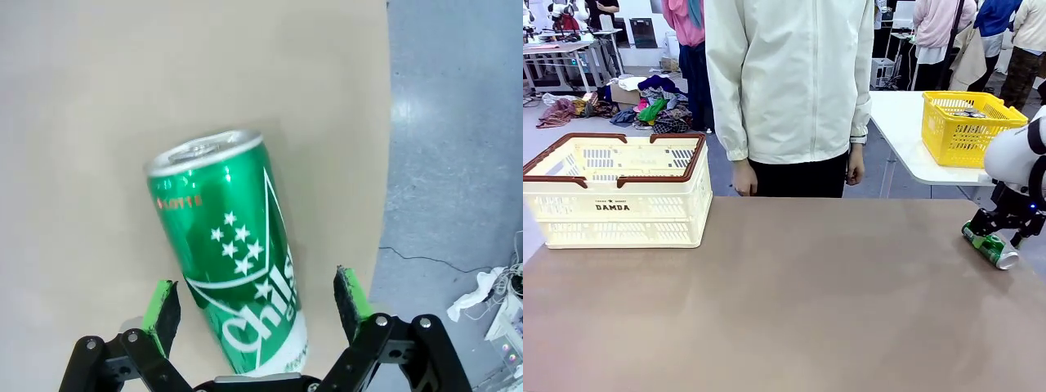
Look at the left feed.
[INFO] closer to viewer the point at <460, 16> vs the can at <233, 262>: The can at <233, 262>.
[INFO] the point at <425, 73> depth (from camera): 90.3 cm.
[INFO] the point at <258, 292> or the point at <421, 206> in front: The point at <258, 292>.
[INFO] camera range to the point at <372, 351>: 8.1 cm.
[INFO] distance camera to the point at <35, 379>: 27.0 cm.
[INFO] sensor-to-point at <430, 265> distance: 122.3 cm.
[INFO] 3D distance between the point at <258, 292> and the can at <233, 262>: 1.9 cm.
